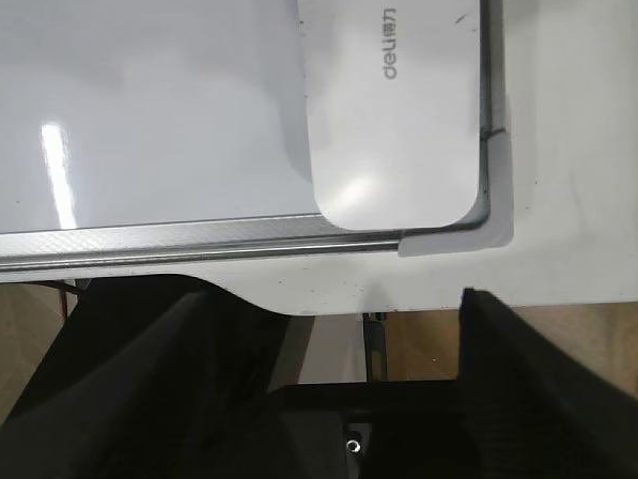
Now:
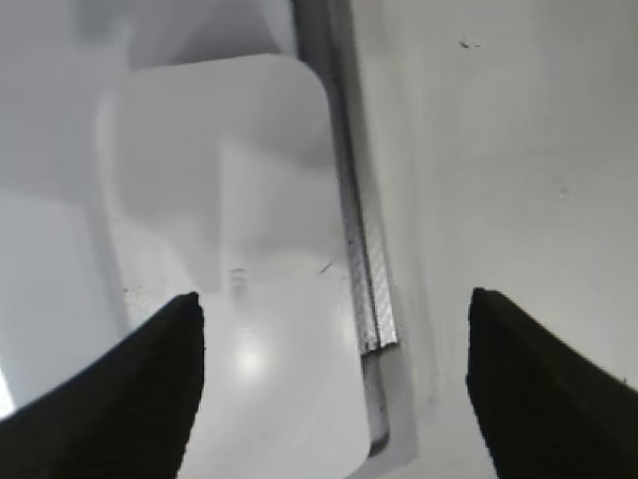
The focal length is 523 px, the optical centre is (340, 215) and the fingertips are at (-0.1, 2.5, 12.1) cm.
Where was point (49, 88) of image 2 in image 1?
out of view
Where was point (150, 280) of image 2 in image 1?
[320, 15]
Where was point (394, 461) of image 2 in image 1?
[490, 239]
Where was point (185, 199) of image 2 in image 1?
out of view
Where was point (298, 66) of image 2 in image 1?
out of view
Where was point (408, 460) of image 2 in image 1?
[503, 240]
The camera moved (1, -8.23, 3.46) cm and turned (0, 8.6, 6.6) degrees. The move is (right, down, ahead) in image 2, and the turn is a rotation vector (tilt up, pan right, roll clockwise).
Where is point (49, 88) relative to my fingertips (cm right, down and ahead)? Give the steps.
Match in image 1: out of view, so can't triangulate
Depth ≈ 15.8 cm
Right of the camera = (x − centre x) × depth ÷ focal length = (49 − 340) × 15.8 ÷ 523 = -8.8 cm
Down from the camera = (y − centre y) × depth ÷ focal length = (88 − 215) × 15.8 ÷ 523 = -3.8 cm
From the fingertips = (right, down, depth) − fingertips = (-8.8, -3.8, 15.8) − (-0.1, 2.5, 12.1) = (-8.7, -6.3, 3.7) cm
Would the fingertips close on that exact spot? no
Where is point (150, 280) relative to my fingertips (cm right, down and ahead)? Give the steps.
Match in image 1: (320, 15)
Lens distortion: small
Corrected for the turn = (320, 15) rotated by (0, -8.6, -6.6) degrees = (217, 19)
Parallax in y = 19 − 280 = -261 px
Pixels from centre = 19 − 215 = -196 px
Depth = (focal length × move down − pixels from centre × move ahead) ÷ parallax = (523 × (-8.23) − (-196) × 3.46) ÷ (-261) = (-4304.29 − (-678.16)) ÷ (-261) = -3626.13 ÷ (-261) = 13.9 cm
Right of the camera = (x − centre x) × depth ÷ focal length = (150 − 340) × 13.9 ÷ 523 = -5.0 cm
Down from the camera = (y − centre y) × depth ÷ focal length = (280 − 215) × 13.9 ÷ 523 = 1.7 cm
From the fingertips = (right, down, depth) − fingertips = (-5.0, 1.7, 13.9) − (-0.1, 2.5, 12.1) = (-4.9, -0.8, 1.8) cm
Would the fingertips close on that exact spot? no
